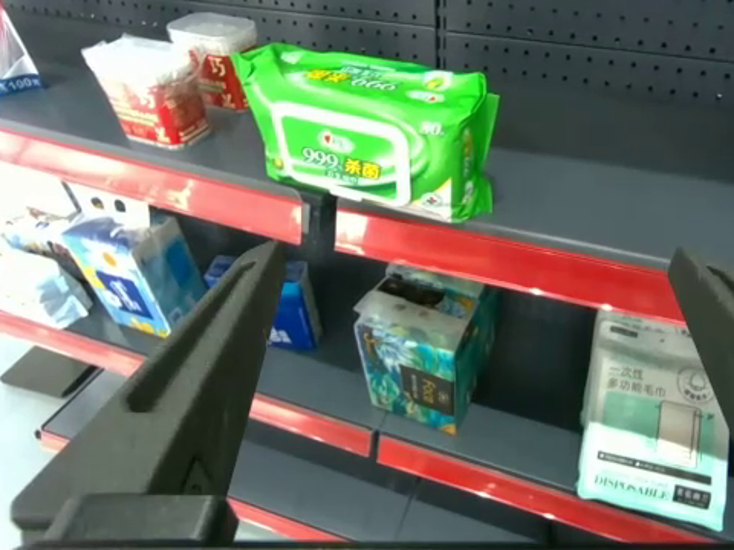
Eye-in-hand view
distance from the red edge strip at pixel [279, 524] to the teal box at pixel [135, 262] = 56.8 centimetres
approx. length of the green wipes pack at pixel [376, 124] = 18.4 centimetres
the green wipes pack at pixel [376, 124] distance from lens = 35.7 centimetres
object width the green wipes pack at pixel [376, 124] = 11.0 centimetres
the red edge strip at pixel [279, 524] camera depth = 96.9 centimetres
